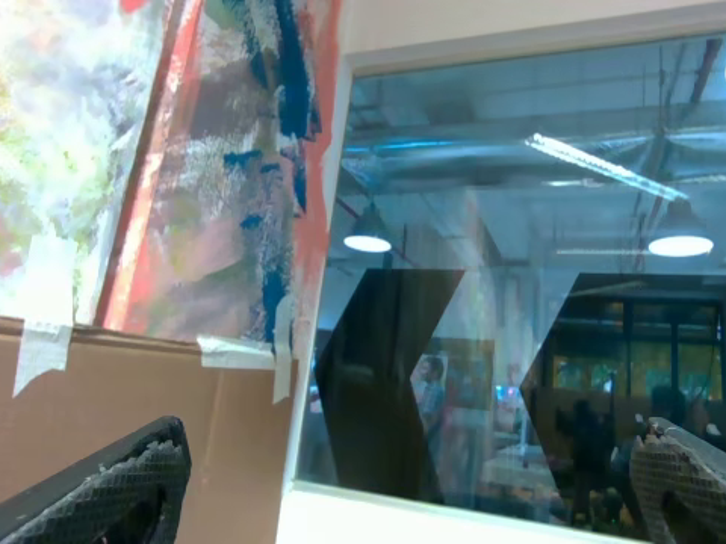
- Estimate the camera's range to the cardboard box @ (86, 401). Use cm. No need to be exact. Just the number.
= 58
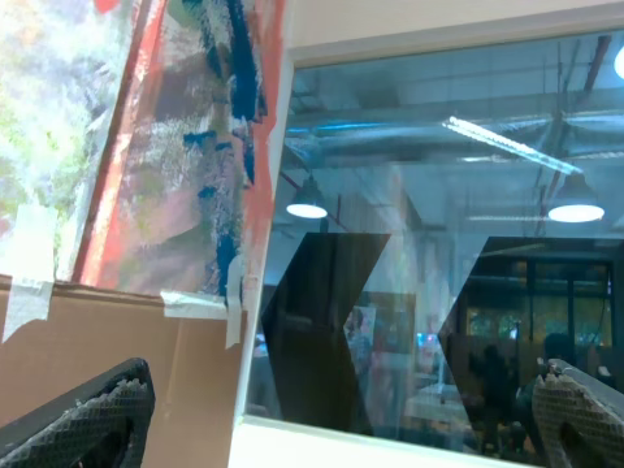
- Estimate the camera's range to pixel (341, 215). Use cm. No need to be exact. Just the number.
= 100
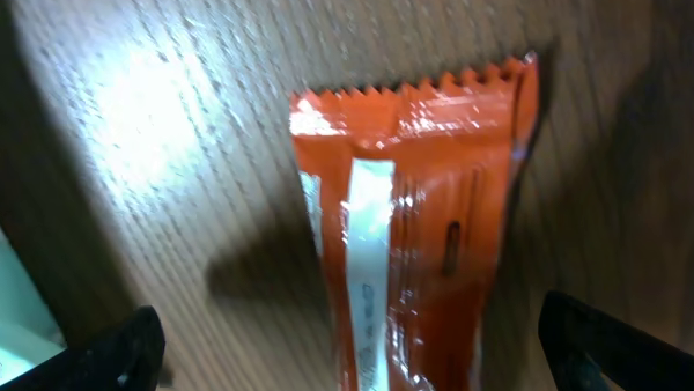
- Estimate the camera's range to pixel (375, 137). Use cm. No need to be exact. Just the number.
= 8
